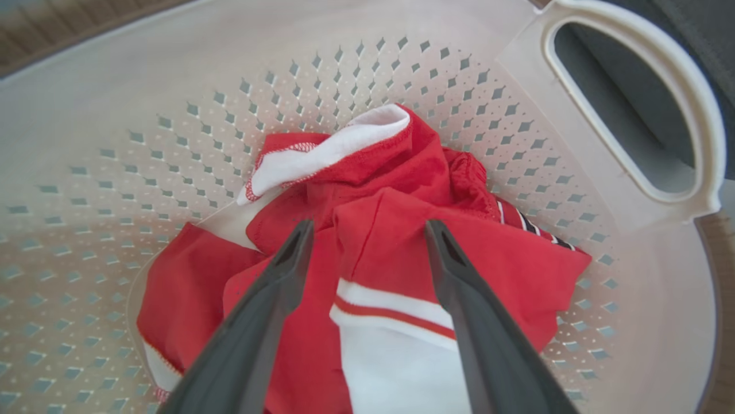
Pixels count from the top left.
**From the camera, how far is the point at (x=118, y=295) in inches?**
6.5 inches

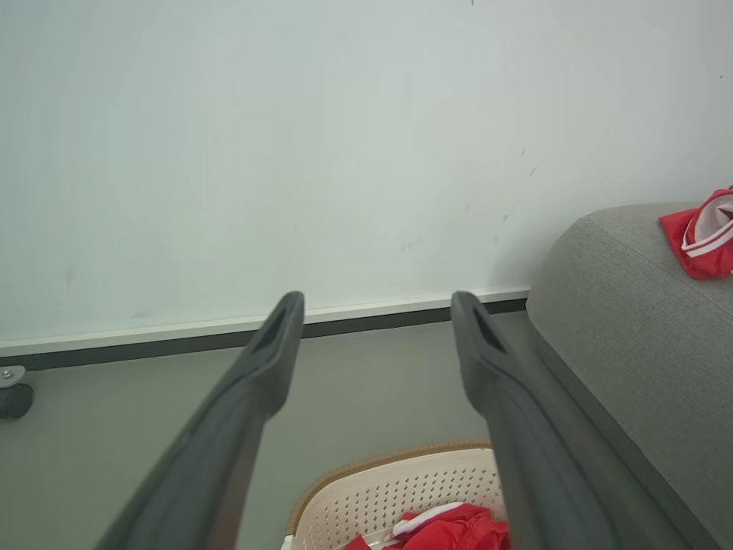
**From the camera, how far is the point at (x=669, y=344) in inches?**
17.8 inches

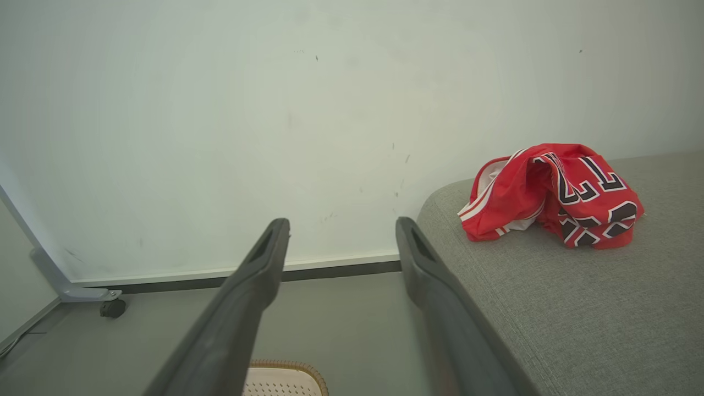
**From the camera, how far is the point at (x=284, y=82) in inches?**
22.9 inches

